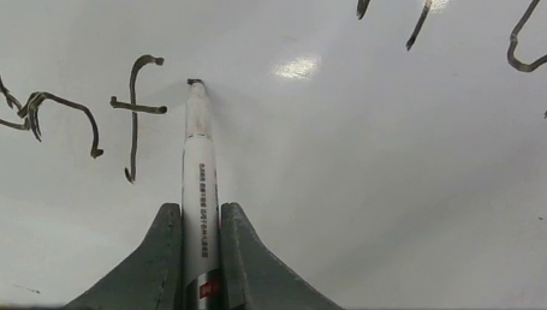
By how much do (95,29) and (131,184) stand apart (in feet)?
0.224

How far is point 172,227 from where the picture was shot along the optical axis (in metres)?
0.115

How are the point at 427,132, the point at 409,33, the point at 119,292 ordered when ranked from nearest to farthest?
1. the point at 119,292
2. the point at 409,33
3. the point at 427,132

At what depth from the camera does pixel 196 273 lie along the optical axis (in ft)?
0.300

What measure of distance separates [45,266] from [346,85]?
17.5cm

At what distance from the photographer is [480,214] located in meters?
0.204

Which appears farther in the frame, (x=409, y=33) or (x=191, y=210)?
(x=409, y=33)

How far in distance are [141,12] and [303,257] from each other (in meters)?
0.124

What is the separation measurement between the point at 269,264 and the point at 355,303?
16.0 centimetres

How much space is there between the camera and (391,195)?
20.1 centimetres

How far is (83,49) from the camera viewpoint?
6.72 inches

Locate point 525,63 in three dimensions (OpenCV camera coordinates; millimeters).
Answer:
(75, -28, 166)

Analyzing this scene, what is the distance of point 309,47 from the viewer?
166 millimetres

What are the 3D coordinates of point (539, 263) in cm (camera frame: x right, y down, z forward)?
(10.4, 4.3, 21.9)

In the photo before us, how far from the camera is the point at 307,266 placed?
0.231m

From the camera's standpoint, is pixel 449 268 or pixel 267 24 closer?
pixel 267 24

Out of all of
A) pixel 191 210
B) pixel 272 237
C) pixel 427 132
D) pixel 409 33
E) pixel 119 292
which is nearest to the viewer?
pixel 119 292

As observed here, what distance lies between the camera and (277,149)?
192 mm

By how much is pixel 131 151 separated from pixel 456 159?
0.389 ft

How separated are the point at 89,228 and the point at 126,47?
97 mm

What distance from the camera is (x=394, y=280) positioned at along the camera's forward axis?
0.232 m

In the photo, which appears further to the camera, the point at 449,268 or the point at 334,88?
the point at 449,268

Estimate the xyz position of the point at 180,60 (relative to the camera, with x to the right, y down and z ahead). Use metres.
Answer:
(-0.031, -0.032, 0.171)
